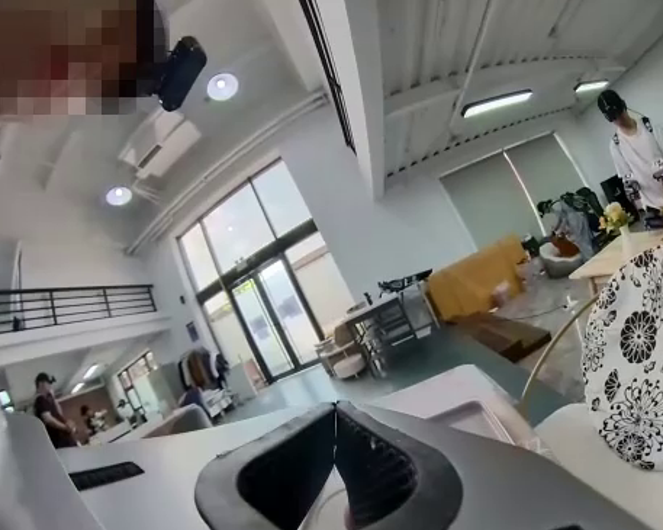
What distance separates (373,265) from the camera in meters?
3.584

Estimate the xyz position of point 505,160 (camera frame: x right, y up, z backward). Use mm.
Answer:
(3108, 1984, -3257)

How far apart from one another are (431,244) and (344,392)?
2627 millimetres

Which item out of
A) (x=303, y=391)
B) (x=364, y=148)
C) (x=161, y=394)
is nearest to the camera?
(x=364, y=148)

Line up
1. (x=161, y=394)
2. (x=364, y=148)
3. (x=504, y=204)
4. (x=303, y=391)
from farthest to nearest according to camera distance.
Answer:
(x=161, y=394) → (x=504, y=204) → (x=303, y=391) → (x=364, y=148)

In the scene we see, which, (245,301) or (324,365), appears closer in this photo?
(324,365)

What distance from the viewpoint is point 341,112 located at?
2.942 meters

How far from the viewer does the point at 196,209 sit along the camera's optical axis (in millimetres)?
4260

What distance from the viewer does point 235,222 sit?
434.7cm

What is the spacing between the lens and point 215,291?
4332mm

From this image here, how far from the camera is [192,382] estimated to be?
3458 millimetres

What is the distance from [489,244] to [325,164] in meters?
3.116

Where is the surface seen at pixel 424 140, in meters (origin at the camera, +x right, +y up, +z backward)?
(1.286, 1.781, -2.821)

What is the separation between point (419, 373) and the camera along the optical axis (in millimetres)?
1732

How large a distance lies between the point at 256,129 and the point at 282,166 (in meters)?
0.844

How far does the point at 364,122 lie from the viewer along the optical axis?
1.814 meters

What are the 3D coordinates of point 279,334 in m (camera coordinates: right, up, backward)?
(-1.017, -1.335, -4.033)

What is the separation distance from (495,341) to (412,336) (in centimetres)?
92.3

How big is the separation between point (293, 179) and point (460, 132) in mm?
2840

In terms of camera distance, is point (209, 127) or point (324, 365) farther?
point (209, 127)

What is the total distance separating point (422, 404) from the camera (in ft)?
1.292

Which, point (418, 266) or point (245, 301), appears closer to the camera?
point (418, 266)

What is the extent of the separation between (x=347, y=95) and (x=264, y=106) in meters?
2.902
